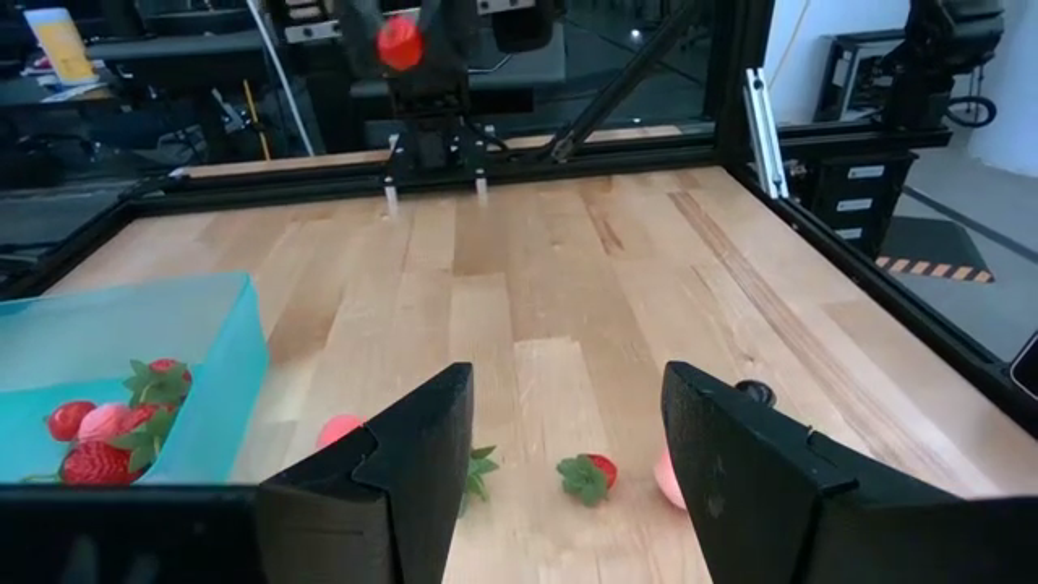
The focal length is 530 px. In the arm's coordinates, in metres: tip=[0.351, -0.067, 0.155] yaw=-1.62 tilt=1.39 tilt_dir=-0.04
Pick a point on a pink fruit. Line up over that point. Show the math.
Pink fruit: at (102, 422)
Where the gripper would land: below the image
Error right in the image ≈ -0.263 m
Error up in the image ≈ 0.139 m
Image right, in the arm's axes = (cos(yaw), sin(yaw)) = (cos(-1.62), sin(-1.62)) = (-0.049, -0.999)
Image up, in the arm's axes = (-sin(yaw), cos(yaw)) = (0.999, -0.049)
Move = error right × image right + error up × image up = -0.263 × (-0.049, -0.999) + 0.139 × (0.999, -0.049) = (0.152, 0.256) m
New position = tip + move = (0.351, -0.067) + (0.152, 0.256) = (0.503, 0.189) m
Length of the move = √(0.152² + 0.256²) = 0.298 m
Lined up already (within 0.02 m)? 0.298 ≥ 0.02, so no
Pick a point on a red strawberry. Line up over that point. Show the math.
Red strawberry: at (67, 416)
Where the gripper would land: below the image
Error right in the image ≈ -0.297 m
Error up in the image ≈ 0.153 m
Image right, in the arm's axes = (cos(yaw), sin(yaw)) = (cos(-1.62), sin(-1.62)) = (-0.049, -0.999)
Image up, in the arm's axes = (-sin(yaw), cos(yaw)) = (0.999, -0.049)
Move = error right × image right + error up × image up = -0.297 × (-0.049, -0.999) + 0.153 × (0.999, -0.049) = (0.167, 0.289) m
New position = tip + move = (0.351, -0.067) + (0.167, 0.289) = (0.518, 0.222) m
Length of the move = √(0.167² + 0.289²) = 0.334 m
Lined up already (within 0.02 m)? 0.334 ≥ 0.02, so no
